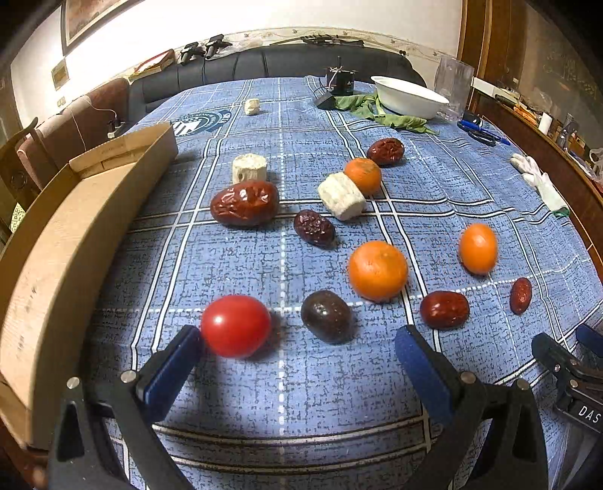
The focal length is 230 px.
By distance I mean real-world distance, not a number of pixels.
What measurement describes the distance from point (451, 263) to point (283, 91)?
0.444 metres

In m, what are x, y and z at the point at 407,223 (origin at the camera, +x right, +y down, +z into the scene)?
(0.082, -0.027, 0.158)

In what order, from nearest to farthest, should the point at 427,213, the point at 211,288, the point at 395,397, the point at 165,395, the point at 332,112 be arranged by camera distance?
the point at 165,395 < the point at 395,397 < the point at 211,288 < the point at 427,213 < the point at 332,112

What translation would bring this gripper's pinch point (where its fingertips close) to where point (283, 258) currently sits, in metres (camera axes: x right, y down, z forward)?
(-0.008, -0.035, 0.009)

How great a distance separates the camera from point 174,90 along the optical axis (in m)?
0.927

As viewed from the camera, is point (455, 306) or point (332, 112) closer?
point (455, 306)

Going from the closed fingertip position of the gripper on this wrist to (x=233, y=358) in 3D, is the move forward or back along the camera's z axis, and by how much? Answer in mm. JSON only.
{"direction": "back", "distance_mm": 35}

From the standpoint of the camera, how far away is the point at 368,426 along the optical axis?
83 millimetres

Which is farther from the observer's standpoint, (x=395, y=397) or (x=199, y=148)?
(x=199, y=148)

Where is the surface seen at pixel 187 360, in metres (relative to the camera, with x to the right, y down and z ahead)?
(-0.048, 0.044, 0.086)

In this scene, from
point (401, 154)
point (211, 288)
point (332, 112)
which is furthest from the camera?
point (332, 112)

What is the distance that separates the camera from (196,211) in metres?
0.167

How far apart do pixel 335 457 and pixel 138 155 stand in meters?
0.323

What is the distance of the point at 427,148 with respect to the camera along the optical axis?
239 mm

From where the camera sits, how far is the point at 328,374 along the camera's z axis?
0.099 meters

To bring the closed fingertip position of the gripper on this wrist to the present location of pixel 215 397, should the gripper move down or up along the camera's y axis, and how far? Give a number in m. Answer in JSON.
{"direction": "down", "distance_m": 0.030}

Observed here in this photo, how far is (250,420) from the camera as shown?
0.085 metres

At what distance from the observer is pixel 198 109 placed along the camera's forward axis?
1.127 feet

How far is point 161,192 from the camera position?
0.184 meters

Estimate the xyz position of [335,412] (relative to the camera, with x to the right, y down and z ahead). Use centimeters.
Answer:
(1.7, 6.9, 8.8)

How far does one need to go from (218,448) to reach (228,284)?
0.294 feet

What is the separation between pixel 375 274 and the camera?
106 mm

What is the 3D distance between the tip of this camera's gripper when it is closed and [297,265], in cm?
3.2

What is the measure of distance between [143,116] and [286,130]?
1.426 m

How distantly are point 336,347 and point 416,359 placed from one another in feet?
0.131

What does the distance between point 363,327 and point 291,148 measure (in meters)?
0.186
